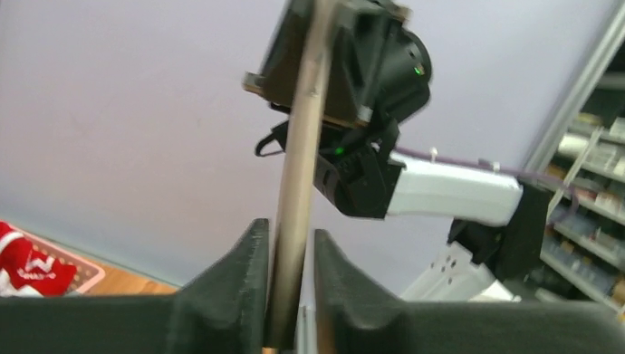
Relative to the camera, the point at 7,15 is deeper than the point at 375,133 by 32.4 cm.
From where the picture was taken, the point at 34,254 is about 51.3 cm away.
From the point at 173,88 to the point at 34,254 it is 36.0 cm.
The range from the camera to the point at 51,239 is 77.1 cm.
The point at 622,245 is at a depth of 359.7 cm.
